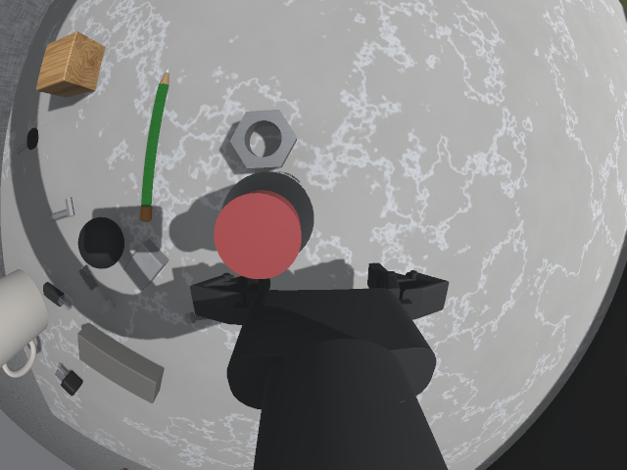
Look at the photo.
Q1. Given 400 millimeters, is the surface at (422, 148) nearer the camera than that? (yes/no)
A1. yes

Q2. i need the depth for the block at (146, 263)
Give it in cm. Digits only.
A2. 18.0

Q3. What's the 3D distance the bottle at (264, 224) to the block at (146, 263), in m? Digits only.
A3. 0.153

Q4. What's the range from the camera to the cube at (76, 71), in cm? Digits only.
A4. 12.0

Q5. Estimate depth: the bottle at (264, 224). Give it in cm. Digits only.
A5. 8.5

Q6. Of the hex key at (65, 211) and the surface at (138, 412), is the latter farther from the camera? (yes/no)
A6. yes

